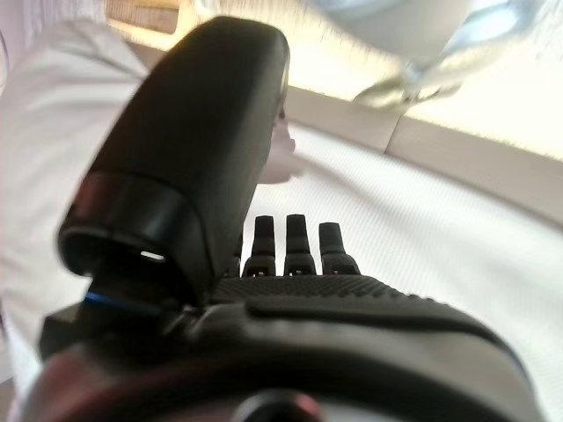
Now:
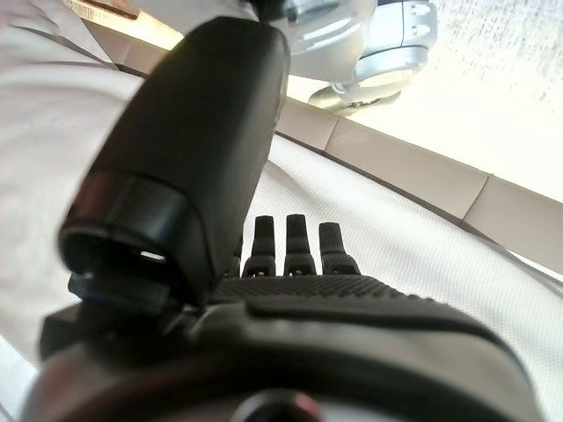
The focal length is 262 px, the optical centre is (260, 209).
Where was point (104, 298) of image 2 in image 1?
on the gripper
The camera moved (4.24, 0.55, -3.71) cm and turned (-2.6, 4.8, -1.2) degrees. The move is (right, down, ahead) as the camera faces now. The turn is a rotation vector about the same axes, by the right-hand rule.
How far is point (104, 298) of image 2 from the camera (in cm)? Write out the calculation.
Match in image 1: it moves with the camera, so can't triangulate
Estimated depth ≈ 5.1 cm
